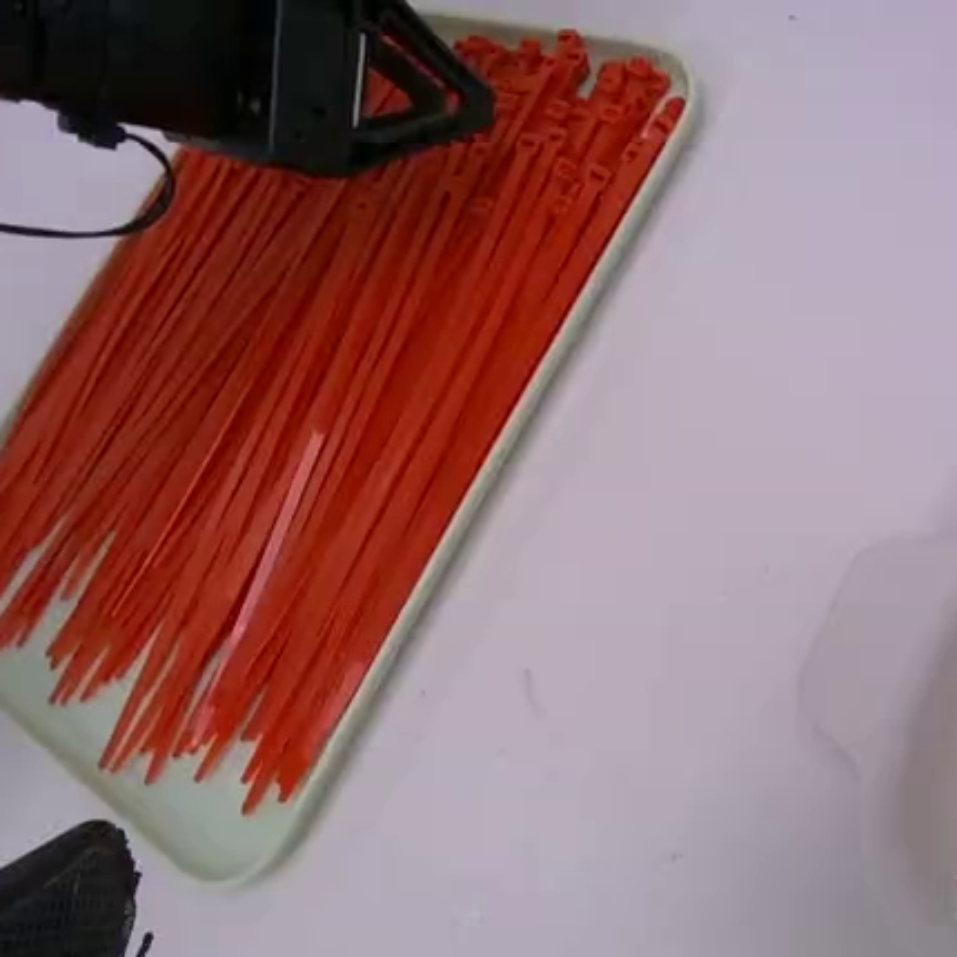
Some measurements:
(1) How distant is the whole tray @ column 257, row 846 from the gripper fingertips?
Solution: 0.258 m, roughly.
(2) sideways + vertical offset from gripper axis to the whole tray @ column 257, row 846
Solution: Move 0.107 m left and 0.165 m down.
